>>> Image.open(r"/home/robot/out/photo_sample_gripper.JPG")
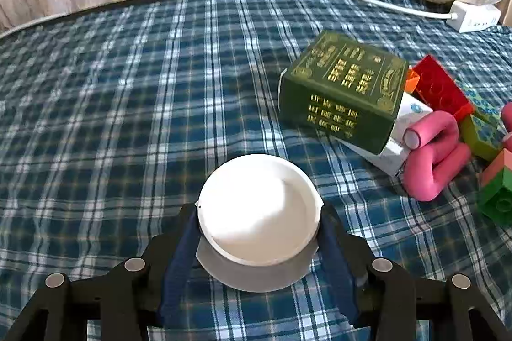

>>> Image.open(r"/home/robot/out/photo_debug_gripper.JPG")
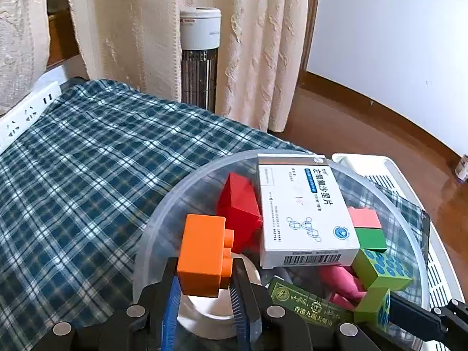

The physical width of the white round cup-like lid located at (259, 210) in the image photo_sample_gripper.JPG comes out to 48 mm.
